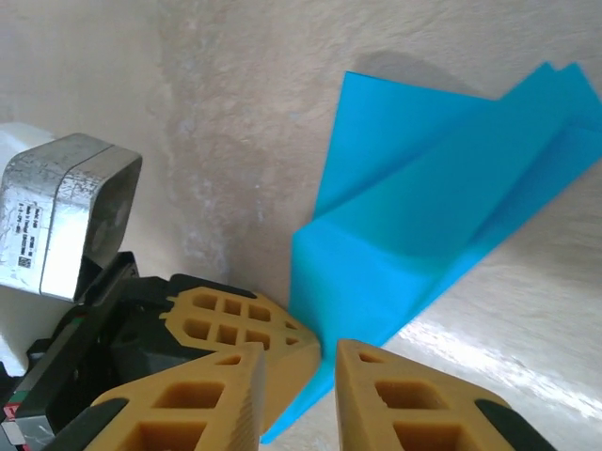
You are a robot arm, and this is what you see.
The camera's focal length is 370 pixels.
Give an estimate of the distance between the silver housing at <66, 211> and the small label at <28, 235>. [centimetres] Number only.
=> 1.4
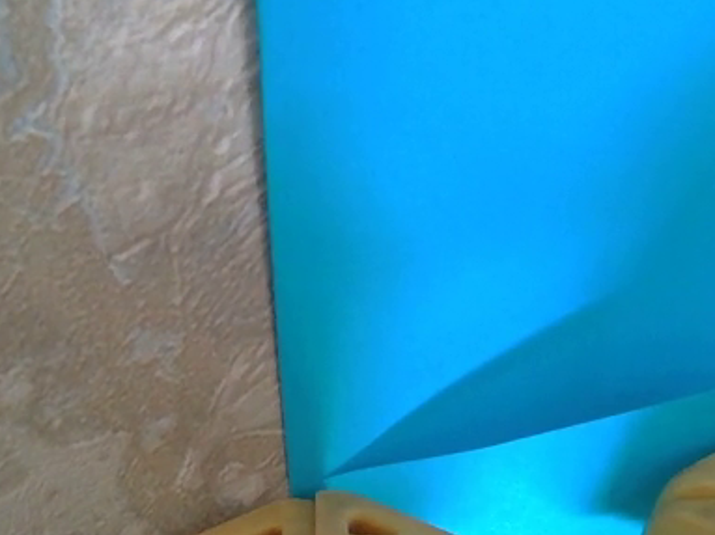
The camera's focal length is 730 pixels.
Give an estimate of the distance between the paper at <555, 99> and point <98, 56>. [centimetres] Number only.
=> 5.4
